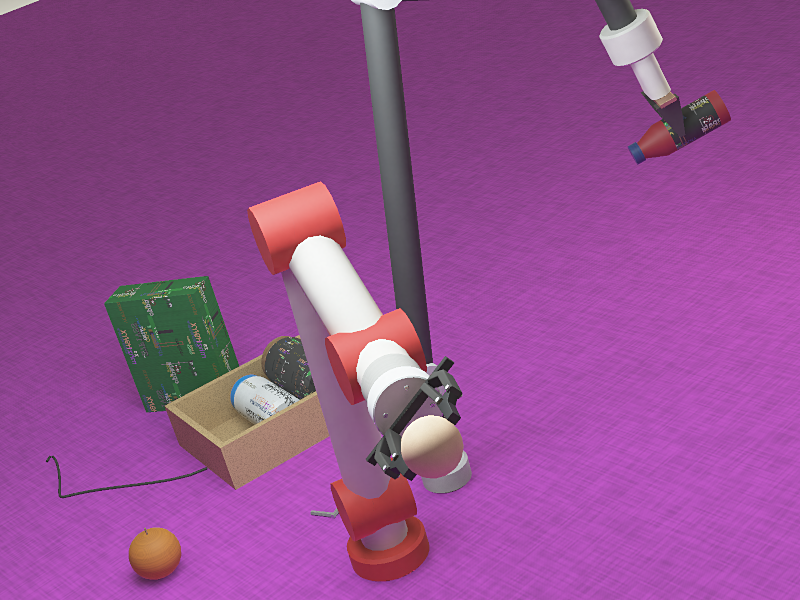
The camera is separated from the spot at pixel [255, 329] by 2.4 meters.
The camera is separated from the box at [171, 337] by 2.1 meters.
The camera is separated from the ball at [431, 447] by 1.2 meters.
